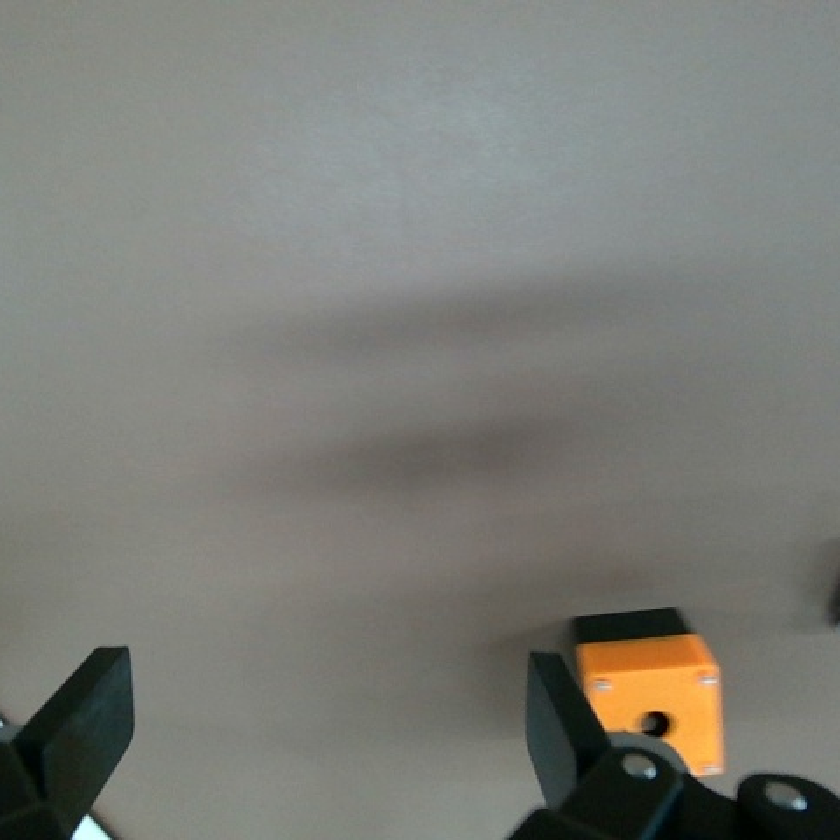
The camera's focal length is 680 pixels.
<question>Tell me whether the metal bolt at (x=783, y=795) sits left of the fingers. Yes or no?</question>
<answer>No</answer>
